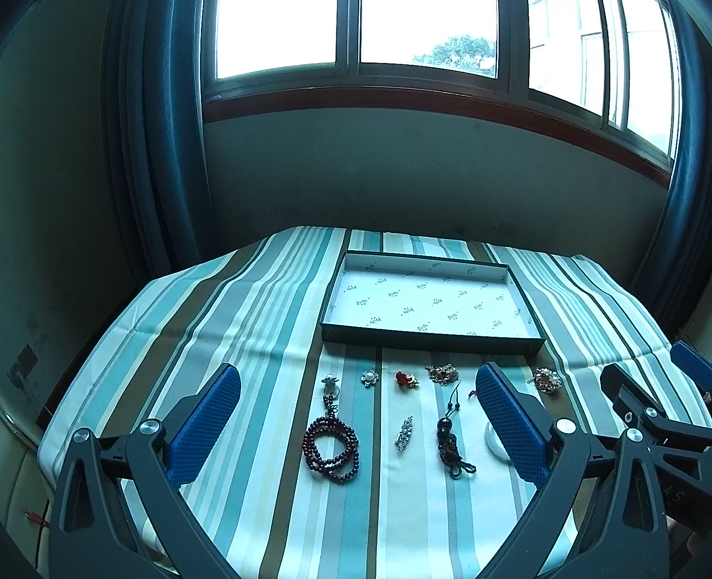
The surface at (379, 210) is how far from the camera?
The camera is 909 mm from the surface at (379, 210).
what depth is the surface at (231, 334) at
The depth is 393 mm.
Which one is more distant from the lens: the surface at (226, 474) or the surface at (153, 215)?
That would be the surface at (153, 215).
